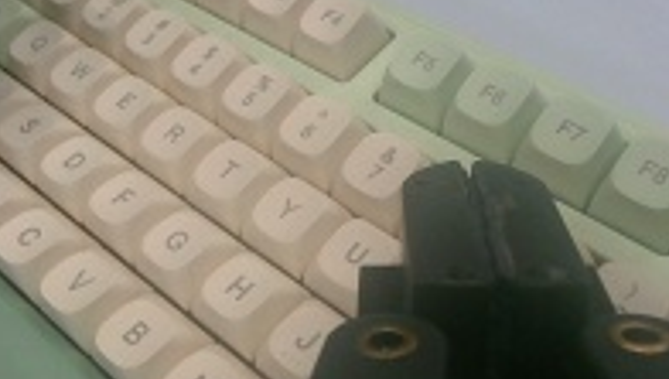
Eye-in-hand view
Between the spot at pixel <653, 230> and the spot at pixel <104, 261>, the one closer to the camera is the spot at pixel <653, 230>.
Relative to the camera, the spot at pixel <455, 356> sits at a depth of 0.08 metres.
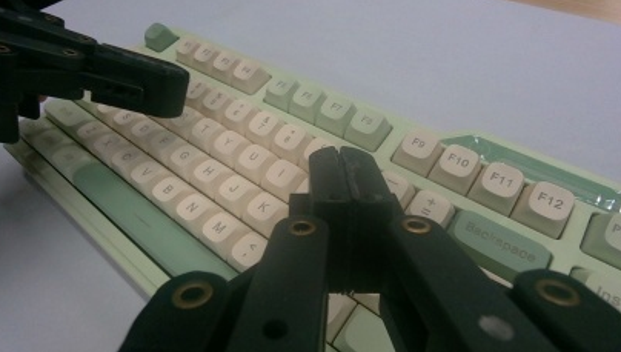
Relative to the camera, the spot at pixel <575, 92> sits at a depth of 0.22 metres.
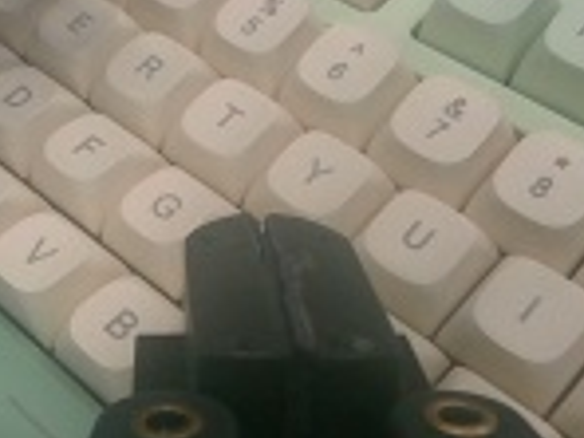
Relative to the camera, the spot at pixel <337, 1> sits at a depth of 0.16 metres.
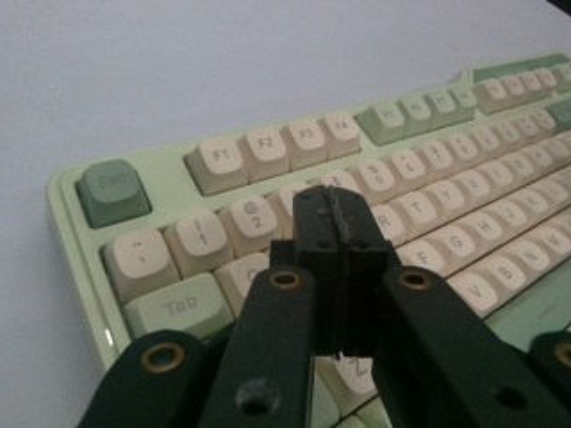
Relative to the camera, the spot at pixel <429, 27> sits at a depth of 0.35 metres.
